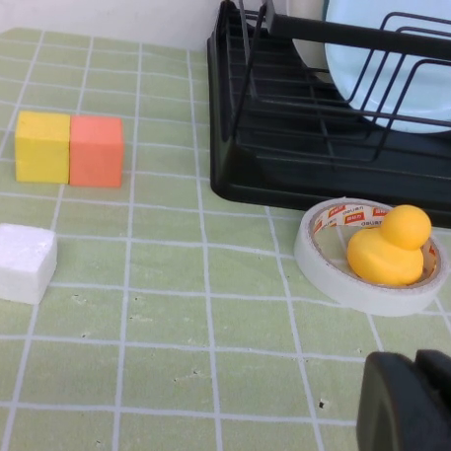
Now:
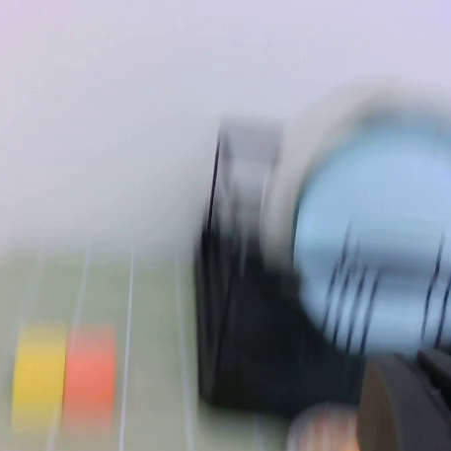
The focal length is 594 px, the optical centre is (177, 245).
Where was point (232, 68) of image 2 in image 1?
out of view
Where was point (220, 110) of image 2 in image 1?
out of view
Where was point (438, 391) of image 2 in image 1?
on the gripper
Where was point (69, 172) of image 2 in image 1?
out of view
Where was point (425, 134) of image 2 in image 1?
out of view
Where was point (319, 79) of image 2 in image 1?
out of view
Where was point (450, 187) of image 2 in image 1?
out of view
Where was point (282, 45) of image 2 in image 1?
out of view
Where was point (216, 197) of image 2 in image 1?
out of view
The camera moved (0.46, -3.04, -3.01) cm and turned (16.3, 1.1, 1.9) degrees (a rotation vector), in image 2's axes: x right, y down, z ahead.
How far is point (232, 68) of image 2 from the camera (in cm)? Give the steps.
Match in image 1: out of view, so can't triangulate
Depth ≈ 65.1 cm
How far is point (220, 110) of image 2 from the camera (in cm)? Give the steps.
Match in image 1: out of view, so can't triangulate
Depth ≈ 66.9 cm
